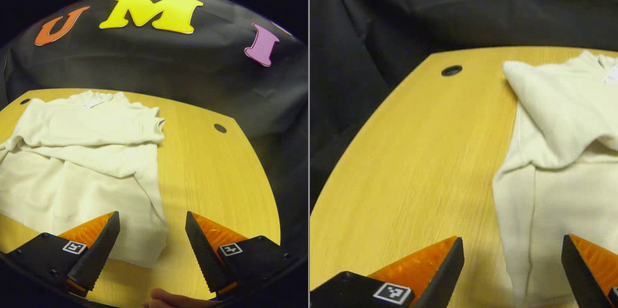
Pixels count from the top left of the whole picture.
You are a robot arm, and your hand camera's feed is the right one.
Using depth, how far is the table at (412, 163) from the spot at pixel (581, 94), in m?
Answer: 0.30 m
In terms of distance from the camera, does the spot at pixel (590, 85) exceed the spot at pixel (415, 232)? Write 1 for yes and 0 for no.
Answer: 1
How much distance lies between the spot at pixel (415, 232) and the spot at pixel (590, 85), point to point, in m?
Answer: 0.39 m
